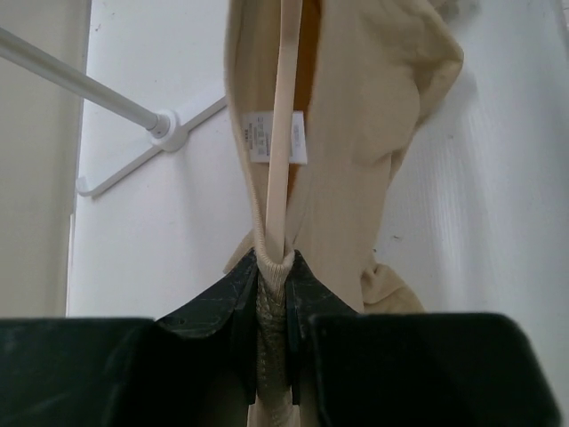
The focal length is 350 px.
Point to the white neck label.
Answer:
(260, 140)

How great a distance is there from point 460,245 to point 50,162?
2.125 feet

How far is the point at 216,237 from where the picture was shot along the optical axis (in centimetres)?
46.4

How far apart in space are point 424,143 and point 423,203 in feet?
0.22

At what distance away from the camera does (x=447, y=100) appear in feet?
1.22

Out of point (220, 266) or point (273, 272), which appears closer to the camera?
point (273, 272)

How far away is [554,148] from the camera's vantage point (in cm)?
32.7

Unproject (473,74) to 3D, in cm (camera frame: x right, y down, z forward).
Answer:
(19.9, -15.4, 36.7)

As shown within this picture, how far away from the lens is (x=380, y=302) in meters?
0.35

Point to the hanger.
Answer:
(286, 116)

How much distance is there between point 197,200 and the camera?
48.6 centimetres

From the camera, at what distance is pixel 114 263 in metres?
0.53

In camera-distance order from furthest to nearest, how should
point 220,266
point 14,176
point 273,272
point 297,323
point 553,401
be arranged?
point 14,176 → point 220,266 → point 273,272 → point 297,323 → point 553,401

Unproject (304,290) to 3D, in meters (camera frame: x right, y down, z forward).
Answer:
(0.005, 0.020, 0.096)

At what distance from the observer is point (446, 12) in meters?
0.39

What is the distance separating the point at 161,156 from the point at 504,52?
0.46 metres

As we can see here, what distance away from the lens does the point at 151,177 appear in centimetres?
52.8

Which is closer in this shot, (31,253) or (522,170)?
(522,170)

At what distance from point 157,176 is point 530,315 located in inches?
19.29
